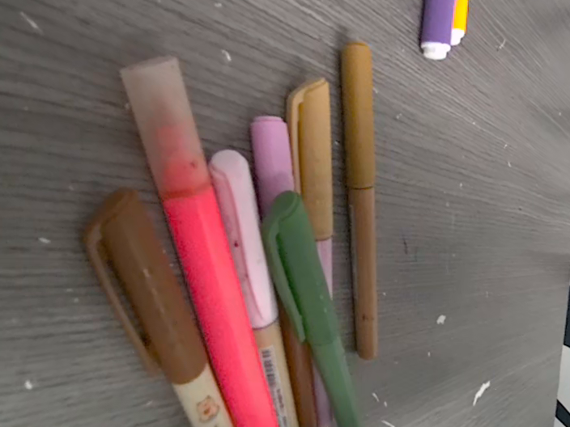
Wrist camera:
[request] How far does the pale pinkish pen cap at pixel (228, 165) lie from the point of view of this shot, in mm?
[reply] 173
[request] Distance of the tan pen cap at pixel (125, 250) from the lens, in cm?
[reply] 14.4
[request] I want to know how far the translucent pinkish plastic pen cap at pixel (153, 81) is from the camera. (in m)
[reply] 0.145
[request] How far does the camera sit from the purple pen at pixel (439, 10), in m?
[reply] 0.283
